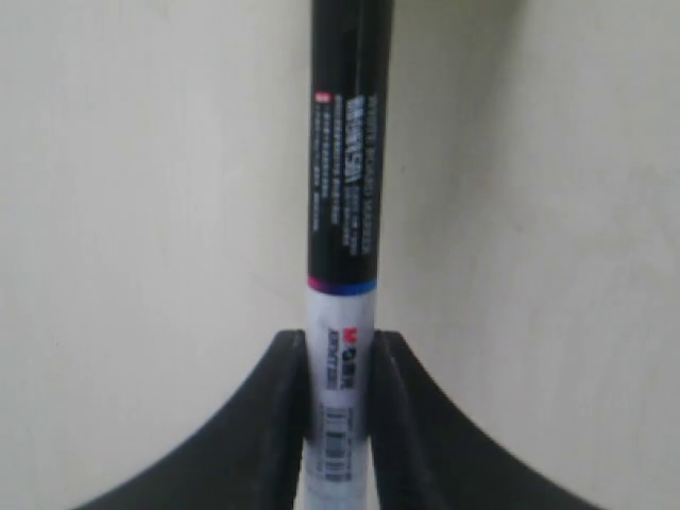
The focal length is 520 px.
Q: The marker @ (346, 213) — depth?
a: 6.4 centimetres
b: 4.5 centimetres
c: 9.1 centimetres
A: c
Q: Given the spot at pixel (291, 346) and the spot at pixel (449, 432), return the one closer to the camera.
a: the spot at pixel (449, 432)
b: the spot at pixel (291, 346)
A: a
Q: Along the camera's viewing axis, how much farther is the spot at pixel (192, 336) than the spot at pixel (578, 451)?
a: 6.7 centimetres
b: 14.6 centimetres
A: a
